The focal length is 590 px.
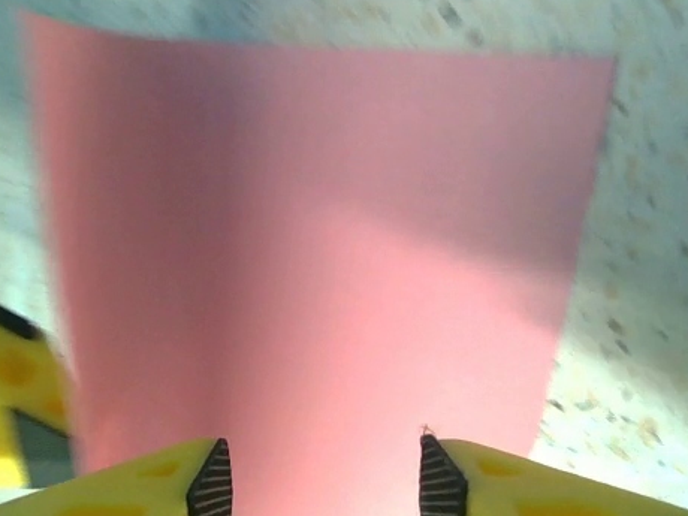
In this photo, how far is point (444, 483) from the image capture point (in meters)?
0.083

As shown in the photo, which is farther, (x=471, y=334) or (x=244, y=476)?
(x=244, y=476)

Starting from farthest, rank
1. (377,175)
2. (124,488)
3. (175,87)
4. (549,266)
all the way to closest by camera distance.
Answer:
(175,87), (377,175), (549,266), (124,488)

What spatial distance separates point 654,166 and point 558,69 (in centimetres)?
2.4

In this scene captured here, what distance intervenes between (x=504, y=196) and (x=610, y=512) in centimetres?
6.5

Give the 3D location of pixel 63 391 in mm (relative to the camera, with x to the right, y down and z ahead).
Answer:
(-72, 34, 146)

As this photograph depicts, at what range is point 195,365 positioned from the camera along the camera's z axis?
0.188 metres

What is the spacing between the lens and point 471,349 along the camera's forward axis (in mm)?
128

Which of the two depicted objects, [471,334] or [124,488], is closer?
[124,488]

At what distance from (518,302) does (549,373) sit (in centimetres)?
1.5

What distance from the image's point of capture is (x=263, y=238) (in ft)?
0.530

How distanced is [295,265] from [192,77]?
0.215 feet

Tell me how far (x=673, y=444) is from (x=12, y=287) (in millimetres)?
276

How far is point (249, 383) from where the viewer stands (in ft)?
0.574

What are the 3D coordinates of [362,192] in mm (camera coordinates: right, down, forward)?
(4, -16, 139)

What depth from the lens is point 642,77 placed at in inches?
3.94

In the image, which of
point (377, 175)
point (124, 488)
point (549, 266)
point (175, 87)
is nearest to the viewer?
point (124, 488)

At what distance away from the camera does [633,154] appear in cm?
10.3

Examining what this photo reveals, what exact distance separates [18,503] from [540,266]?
0.095 metres

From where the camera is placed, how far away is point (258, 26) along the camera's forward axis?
5.96 inches

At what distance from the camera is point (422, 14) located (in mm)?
123

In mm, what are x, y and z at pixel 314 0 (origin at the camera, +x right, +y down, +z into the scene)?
(-7, -62, 139)

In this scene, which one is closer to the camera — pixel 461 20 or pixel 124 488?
pixel 124 488
